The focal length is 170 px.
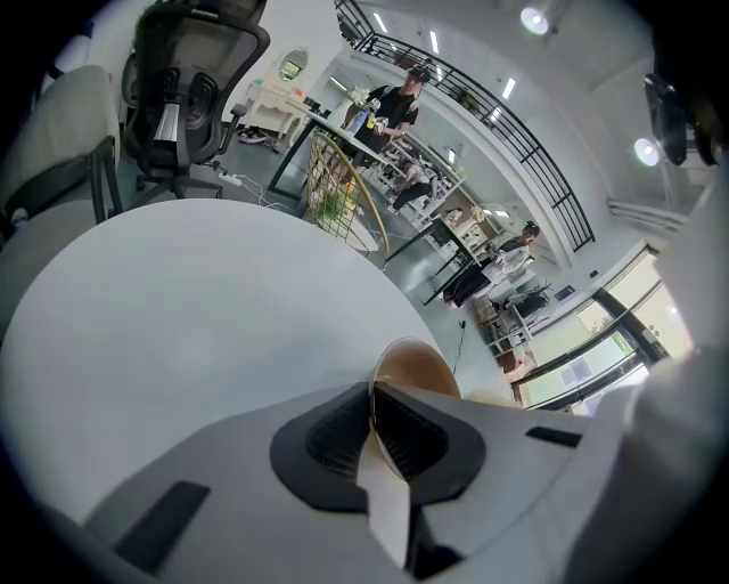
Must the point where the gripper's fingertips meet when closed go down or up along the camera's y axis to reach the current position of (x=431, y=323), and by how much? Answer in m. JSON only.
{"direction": "down", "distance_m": 0.266}

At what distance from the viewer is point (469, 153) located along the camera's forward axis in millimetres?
2979

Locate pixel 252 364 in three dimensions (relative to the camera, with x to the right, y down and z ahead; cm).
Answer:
(-8.4, 5.1, 10.7)

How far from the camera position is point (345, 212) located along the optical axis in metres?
0.738

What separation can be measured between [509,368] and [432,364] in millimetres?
3564

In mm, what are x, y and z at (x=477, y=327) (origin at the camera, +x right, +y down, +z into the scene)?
(2037, 617, 2826)

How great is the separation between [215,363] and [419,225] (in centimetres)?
436.4

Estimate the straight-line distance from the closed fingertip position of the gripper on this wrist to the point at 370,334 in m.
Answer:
0.085

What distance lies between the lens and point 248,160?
136.4cm

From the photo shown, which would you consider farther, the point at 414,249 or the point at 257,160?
the point at 414,249

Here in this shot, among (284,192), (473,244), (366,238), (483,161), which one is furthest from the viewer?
(473,244)

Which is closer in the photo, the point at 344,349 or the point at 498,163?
the point at 344,349

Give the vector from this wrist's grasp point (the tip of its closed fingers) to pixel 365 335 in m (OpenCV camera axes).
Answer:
(-0.010, -0.007, 0.080)

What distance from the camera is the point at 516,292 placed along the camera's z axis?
3.351 metres

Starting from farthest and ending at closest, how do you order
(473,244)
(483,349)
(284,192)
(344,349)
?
(473,244)
(483,349)
(284,192)
(344,349)

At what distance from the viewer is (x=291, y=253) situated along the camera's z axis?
18.0 cm

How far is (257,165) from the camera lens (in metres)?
1.409

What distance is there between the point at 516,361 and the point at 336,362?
3.643 metres

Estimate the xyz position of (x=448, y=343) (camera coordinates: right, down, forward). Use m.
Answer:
(0.928, 0.567, 1.827)

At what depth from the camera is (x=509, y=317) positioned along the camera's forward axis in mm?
2721

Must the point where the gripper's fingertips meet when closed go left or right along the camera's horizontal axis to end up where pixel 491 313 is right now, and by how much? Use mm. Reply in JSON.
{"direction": "right", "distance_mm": 2484}

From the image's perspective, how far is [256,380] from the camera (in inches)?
4.07

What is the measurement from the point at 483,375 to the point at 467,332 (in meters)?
0.679

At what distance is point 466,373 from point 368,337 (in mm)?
2105

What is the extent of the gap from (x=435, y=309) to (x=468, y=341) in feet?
2.596

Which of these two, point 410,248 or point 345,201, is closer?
point 345,201

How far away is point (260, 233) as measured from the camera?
165 mm
